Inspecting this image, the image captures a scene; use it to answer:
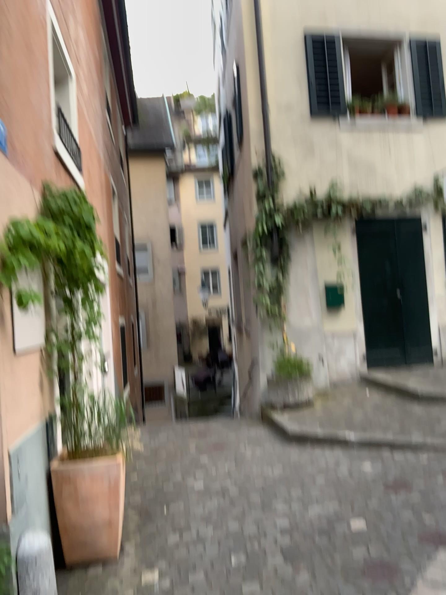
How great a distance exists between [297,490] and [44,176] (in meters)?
2.85

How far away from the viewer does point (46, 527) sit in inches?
109

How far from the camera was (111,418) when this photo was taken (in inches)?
124

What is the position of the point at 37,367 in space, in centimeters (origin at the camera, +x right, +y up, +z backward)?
(-104, -40, -279)

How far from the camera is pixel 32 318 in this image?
8.84ft

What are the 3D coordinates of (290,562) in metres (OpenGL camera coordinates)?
(0.35, -1.42, -2.66)

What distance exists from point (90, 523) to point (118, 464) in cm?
37

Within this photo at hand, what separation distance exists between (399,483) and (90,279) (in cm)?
256

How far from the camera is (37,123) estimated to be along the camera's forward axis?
339 centimetres

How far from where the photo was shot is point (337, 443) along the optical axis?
15.2 feet

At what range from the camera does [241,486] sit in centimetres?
388

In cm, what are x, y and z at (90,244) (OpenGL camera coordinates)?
(-90, 35, -338)

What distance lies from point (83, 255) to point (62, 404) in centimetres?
96

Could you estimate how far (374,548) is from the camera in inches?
106

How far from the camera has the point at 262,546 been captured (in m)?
2.88

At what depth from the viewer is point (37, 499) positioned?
8.40 feet

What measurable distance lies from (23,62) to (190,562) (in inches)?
127
